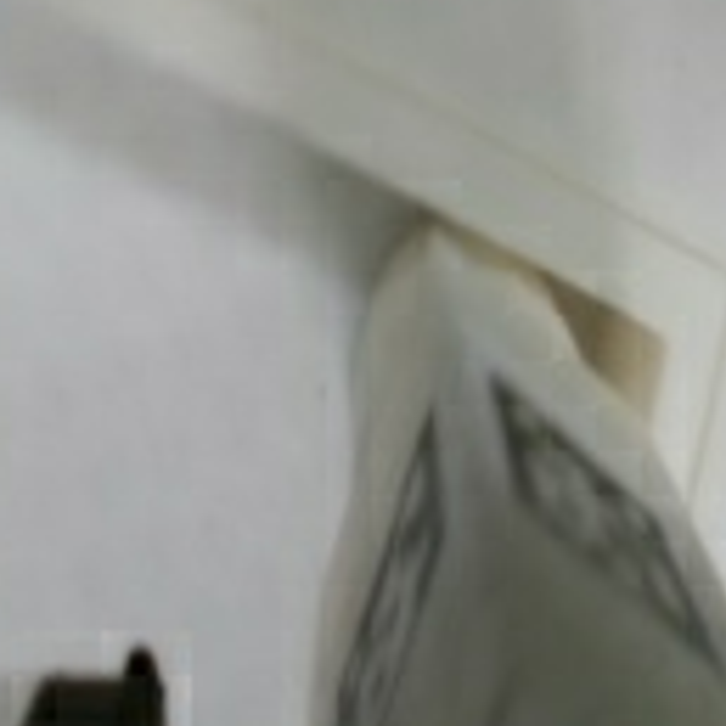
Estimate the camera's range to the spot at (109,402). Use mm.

135

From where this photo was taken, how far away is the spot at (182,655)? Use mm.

141

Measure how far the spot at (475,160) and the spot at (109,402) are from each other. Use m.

0.061

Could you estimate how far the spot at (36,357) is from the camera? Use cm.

13.4

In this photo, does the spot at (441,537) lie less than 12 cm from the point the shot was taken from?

Yes.

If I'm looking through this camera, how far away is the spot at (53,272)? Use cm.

13.2

